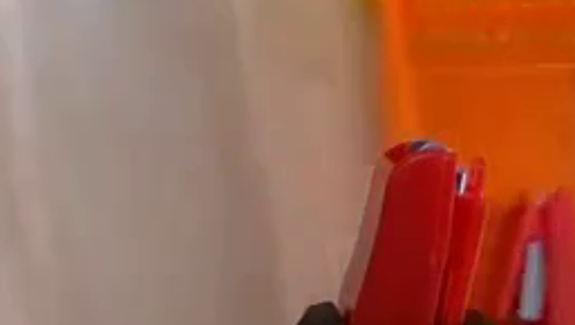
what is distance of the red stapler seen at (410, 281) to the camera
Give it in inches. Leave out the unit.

3.7

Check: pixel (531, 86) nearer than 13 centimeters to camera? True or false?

false

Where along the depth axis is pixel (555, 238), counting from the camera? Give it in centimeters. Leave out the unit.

19.0

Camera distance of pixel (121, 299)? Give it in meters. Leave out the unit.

0.187

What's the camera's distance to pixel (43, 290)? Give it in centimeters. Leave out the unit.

18.5

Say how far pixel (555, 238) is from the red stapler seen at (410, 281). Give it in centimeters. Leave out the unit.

11.1

